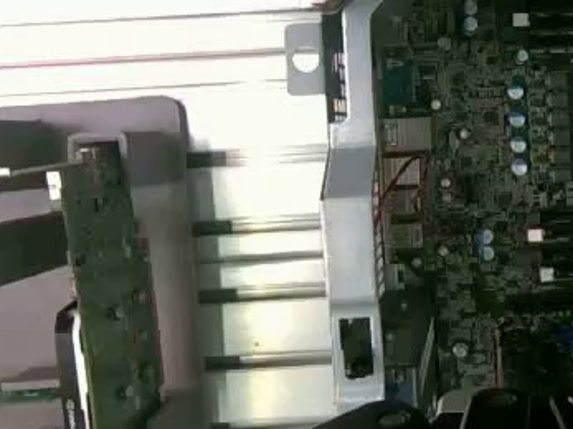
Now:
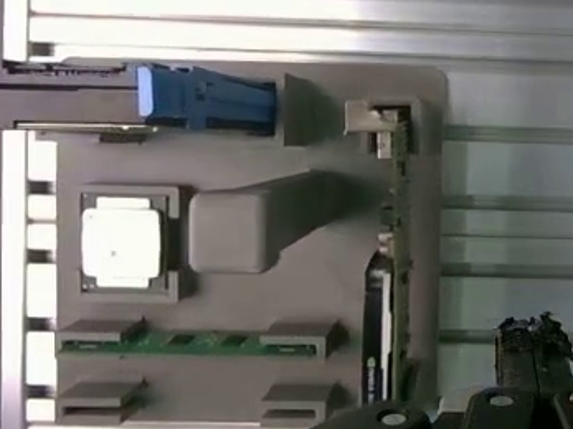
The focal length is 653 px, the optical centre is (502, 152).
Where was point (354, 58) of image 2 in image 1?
[89, 95]
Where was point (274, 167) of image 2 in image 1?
[17, 211]
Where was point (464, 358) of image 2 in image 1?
[231, 385]
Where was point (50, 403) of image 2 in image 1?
out of view
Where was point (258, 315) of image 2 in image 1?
[10, 362]
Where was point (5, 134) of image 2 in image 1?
out of view
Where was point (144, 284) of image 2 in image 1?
out of view
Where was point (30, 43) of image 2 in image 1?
out of view
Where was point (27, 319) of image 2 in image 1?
out of view
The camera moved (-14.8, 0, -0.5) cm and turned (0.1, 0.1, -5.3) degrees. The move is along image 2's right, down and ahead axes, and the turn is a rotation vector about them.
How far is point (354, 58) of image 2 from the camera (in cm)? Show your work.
Match in image 1: (89, 95)
Lens distortion: small
Corrected for the turn = (89, 95) rotated by (-0.1, -0.1, 5.3) degrees = (94, 58)
Disparity in x = 94 − 354 = -260 px
Pixels from centre = 94 − 502 = -408 px
Depth = (focal length × move right − pixels from centre × move ahead) ÷ disparity = (653 × (-14.8) − (-408) × (-0.5)) ÷ (-260) = (-9664.4 − 204) ÷ (-260) = -9868.4 ÷ (-260) = 38.0 cm
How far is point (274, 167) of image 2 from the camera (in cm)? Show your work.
Match in image 1: (17, 211)
Lens distortion: too large to triangulate
Estimated depth ≈ 36.9 cm
